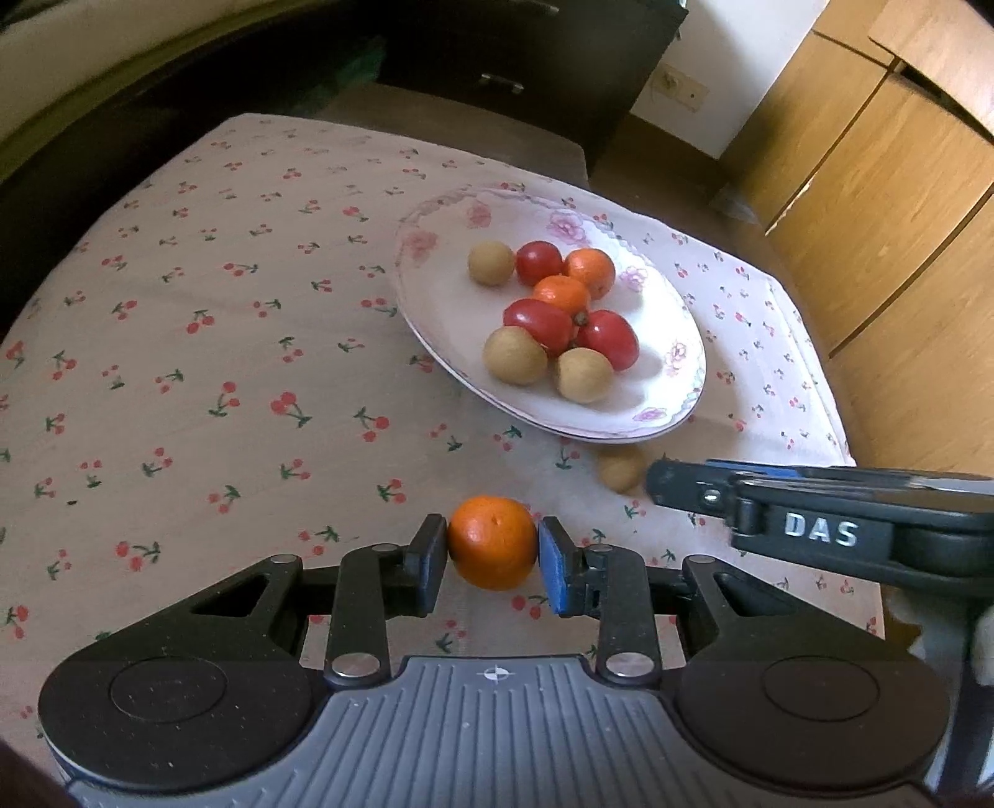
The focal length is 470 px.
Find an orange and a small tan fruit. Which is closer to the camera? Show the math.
Orange: pixel (491, 531), depth ≈ 14.3 cm
Small tan fruit: pixel (512, 355), depth ≈ 21.0 cm
Comparison: 14.3 < 21.0
Closer to the camera: orange
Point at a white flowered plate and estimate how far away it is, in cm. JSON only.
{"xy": [450, 312], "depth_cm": 23.8}
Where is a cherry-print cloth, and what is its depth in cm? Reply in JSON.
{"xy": [218, 388], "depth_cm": 17.8}
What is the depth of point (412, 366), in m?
0.221
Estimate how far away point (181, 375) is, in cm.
17.3
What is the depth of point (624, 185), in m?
1.057
